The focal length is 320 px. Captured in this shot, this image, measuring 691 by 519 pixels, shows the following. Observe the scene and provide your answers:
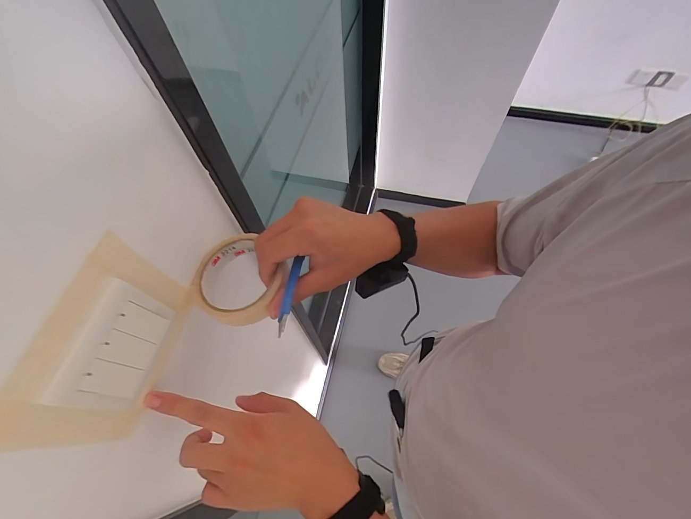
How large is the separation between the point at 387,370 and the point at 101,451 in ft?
4.38

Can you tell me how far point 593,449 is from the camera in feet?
0.63

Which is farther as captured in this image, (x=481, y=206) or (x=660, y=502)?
(x=481, y=206)

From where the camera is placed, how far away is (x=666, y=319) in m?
0.18

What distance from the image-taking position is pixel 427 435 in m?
0.38

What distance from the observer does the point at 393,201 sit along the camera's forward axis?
6.925 feet

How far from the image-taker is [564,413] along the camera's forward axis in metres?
0.22

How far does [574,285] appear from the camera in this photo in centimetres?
24.4

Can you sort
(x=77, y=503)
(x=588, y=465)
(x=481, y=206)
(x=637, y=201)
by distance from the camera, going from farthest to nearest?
1. (x=481, y=206)
2. (x=77, y=503)
3. (x=637, y=201)
4. (x=588, y=465)

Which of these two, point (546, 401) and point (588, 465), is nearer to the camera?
point (588, 465)

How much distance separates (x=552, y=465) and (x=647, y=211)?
7.12 inches

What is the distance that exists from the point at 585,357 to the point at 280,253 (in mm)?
242

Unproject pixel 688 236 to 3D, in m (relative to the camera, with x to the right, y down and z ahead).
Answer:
(0.206, -0.014, 0.193)

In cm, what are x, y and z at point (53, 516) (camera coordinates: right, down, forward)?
(-21.0, 18.5, 23.2)

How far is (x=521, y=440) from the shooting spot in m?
0.24

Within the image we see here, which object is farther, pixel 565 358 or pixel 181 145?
pixel 181 145

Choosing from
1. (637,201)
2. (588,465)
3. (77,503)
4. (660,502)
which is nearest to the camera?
(660,502)

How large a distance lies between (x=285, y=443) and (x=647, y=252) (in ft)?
1.06

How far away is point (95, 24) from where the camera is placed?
0.19m

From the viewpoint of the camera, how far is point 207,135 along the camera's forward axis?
28.9 centimetres

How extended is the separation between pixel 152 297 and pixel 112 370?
0.196ft

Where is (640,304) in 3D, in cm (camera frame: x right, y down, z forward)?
(18.0, 2.8, 19.6)

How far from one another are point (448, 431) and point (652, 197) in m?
0.27
